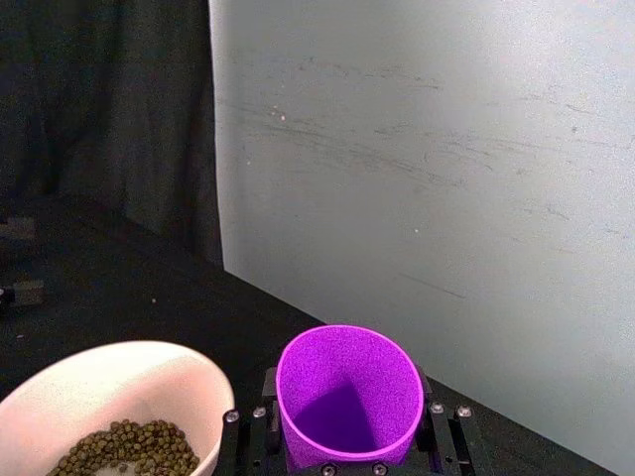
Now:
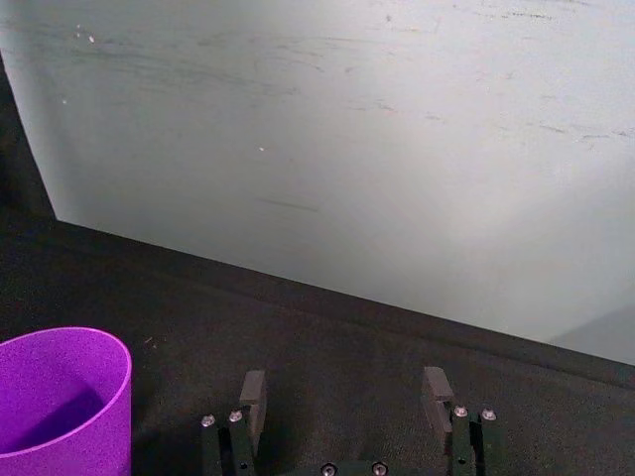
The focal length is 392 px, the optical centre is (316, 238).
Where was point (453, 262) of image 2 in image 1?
[615, 385]
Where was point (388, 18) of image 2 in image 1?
[574, 129]
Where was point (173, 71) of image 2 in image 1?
[346, 151]
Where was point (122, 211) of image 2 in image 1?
[275, 260]
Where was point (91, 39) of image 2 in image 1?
[283, 117]
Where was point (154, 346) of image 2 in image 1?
hidden
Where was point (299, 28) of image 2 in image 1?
[475, 128]
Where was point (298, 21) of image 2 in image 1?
[475, 122]
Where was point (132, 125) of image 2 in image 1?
[300, 190]
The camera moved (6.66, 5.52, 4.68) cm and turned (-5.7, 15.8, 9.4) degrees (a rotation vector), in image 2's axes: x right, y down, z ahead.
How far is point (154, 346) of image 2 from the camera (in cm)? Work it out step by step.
Match in image 1: hidden, so can't triangulate
Estimated depth: about 29.8 cm
